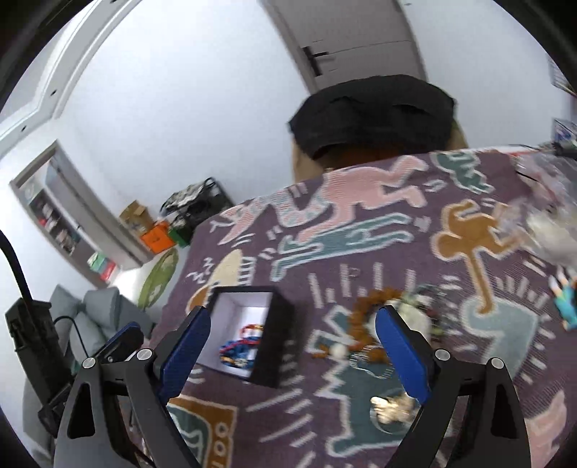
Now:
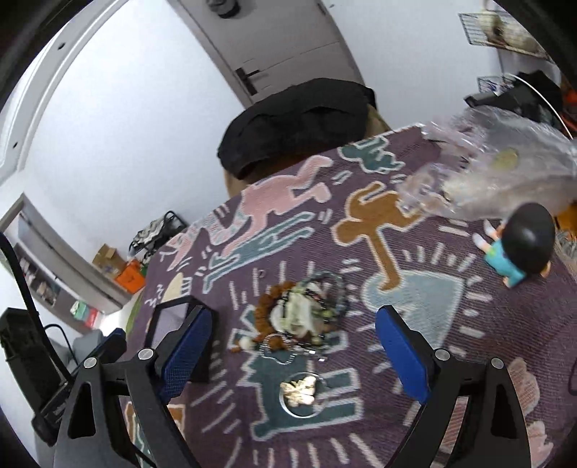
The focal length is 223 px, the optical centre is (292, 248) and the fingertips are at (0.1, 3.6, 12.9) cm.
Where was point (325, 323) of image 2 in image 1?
[432, 340]
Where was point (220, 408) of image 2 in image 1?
[289, 418]
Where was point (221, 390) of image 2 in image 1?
[293, 399]
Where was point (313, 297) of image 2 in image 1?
[425, 311]
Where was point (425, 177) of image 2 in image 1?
[516, 210]
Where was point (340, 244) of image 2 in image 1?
[440, 258]
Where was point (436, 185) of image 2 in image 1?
[523, 220]
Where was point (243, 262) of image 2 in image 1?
[328, 254]
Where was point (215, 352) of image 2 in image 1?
[287, 353]
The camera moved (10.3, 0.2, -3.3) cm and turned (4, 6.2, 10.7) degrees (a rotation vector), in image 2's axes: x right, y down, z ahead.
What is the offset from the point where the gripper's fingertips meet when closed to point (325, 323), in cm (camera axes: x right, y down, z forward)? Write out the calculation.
In image 1: (432, 340)
Lens distortion: too large to triangulate
Estimated depth ≈ 22.0 cm
Right of the camera ≈ 3.4 cm
Down from the camera ≈ 7.9 cm
From the fingertips = (right, down, depth) − fingertips = (3.4, 7.9, 22.0) − (0.1, 3.6, 12.9) = (3.3, 4.3, 9.1) cm
Between the fingers? no
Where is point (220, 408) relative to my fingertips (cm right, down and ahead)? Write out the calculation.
In image 1: (289, 418)
Lens distortion: too large to triangulate
Estimated depth ≈ 21.4 cm
Right of the camera ≈ -9.0 cm
Down from the camera ≈ 20.1 cm
From the fingertips = (right, down, depth) − fingertips = (-9.0, 20.1, 21.4) − (0.1, 3.6, 12.9) = (-9.1, 16.5, 8.5) cm
Between the fingers? no
